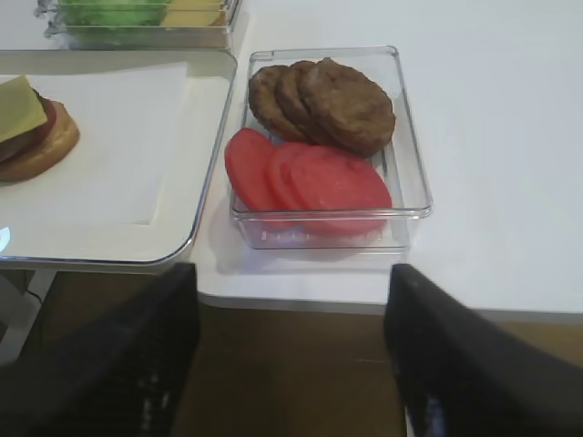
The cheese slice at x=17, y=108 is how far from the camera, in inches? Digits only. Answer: 14.9
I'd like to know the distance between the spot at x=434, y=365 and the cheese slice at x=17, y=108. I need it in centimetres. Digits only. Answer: 40.6
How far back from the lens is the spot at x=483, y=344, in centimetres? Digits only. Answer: 7.7
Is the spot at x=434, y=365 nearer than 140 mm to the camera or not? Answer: yes
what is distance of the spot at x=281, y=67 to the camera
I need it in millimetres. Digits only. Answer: 390
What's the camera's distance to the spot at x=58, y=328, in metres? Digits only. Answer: 1.176
